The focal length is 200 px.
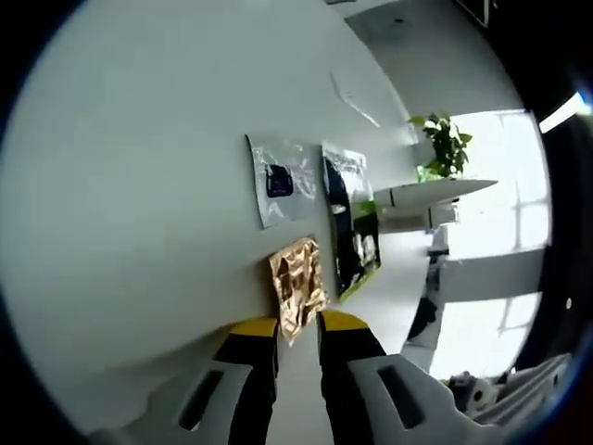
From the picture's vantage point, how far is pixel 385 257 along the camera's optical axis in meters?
0.300

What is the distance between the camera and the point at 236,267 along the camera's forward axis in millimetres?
108

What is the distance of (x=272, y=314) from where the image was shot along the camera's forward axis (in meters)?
0.123

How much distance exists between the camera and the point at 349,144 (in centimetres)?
23.6

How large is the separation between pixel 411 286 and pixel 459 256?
222.2cm

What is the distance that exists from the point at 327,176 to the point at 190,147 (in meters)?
0.122

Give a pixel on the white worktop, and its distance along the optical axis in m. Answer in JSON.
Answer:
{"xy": [139, 232], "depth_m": 0.069}

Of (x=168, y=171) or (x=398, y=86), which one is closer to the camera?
(x=168, y=171)

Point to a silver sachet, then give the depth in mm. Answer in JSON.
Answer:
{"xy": [282, 181], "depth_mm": 139}

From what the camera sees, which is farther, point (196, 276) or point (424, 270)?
point (424, 270)

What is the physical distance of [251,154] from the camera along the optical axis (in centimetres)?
12.2

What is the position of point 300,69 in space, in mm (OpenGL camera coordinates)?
(1, 174, -173)

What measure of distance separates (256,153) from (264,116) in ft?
0.115

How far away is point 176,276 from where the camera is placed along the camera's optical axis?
0.081 metres

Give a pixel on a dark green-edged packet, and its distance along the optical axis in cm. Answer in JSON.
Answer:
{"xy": [352, 226], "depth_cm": 20.1}

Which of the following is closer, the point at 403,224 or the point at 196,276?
the point at 196,276

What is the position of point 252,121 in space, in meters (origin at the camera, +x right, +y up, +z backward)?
(-0.034, 0.071, -0.123)

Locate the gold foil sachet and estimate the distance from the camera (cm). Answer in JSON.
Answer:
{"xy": [297, 286], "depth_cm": 13.3}

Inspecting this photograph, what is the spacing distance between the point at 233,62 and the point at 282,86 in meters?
0.053

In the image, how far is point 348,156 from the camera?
0.219m

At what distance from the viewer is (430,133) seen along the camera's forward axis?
78.6 centimetres
